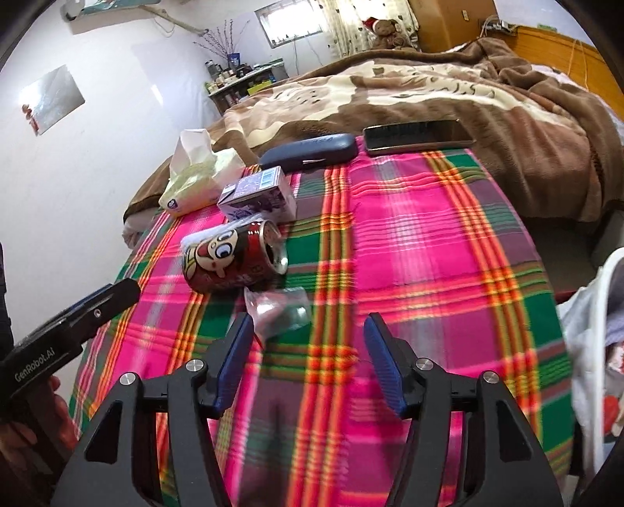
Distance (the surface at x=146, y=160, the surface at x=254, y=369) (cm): 169.7
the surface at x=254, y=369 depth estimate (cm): 16.1
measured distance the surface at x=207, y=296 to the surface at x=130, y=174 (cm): 148.2
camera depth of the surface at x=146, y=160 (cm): 126.5
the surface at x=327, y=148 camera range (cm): 29.2
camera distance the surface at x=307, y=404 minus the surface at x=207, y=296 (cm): -9.3
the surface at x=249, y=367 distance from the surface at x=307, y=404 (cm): 5.4
